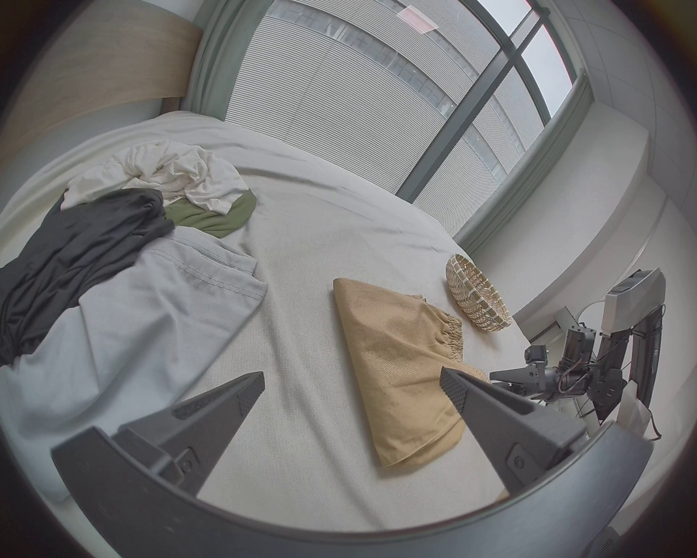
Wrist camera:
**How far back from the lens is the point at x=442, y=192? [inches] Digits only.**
52.5

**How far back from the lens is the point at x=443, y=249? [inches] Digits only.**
33.0

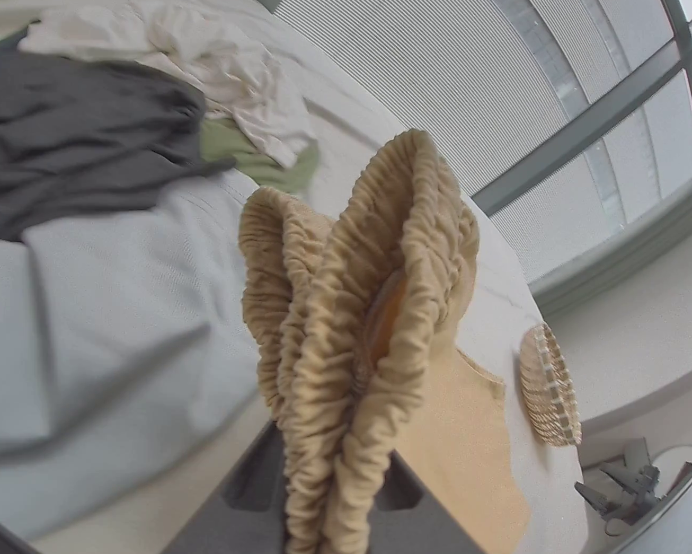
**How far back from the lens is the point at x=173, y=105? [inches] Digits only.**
6.3

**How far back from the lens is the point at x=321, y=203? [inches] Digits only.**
12.1

